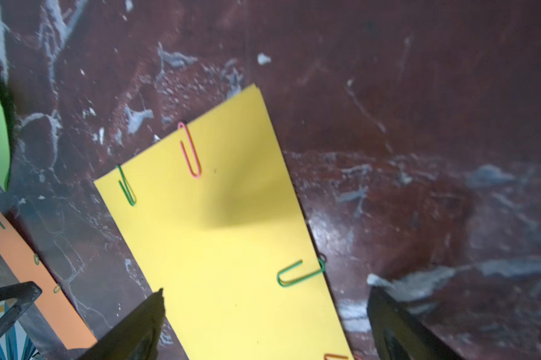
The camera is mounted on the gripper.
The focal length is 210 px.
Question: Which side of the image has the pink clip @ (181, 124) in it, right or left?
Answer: left

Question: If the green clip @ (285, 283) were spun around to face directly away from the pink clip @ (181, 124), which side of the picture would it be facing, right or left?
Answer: right

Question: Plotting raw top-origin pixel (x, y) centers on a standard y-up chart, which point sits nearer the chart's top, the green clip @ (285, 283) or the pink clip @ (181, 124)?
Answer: the green clip

